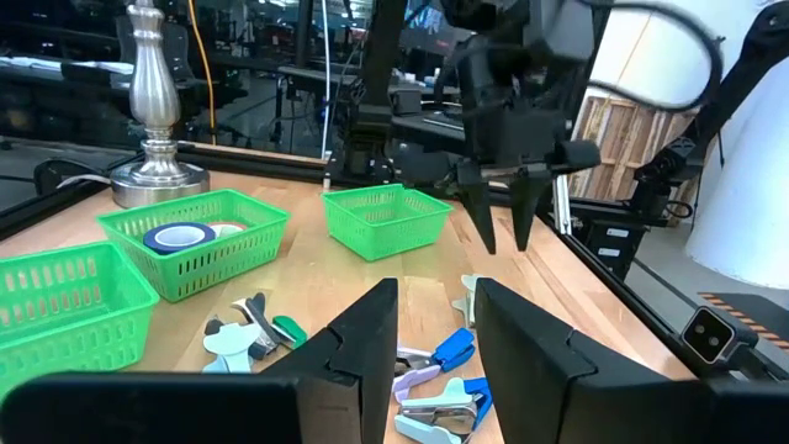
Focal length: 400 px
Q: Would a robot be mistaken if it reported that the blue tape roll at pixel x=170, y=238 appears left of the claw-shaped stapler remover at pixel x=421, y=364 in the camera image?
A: no
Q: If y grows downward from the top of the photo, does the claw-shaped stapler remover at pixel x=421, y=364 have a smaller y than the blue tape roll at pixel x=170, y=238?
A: no
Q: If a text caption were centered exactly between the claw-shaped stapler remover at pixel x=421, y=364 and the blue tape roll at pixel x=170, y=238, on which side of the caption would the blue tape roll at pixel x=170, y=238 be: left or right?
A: left
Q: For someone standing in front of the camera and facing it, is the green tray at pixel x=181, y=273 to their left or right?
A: right
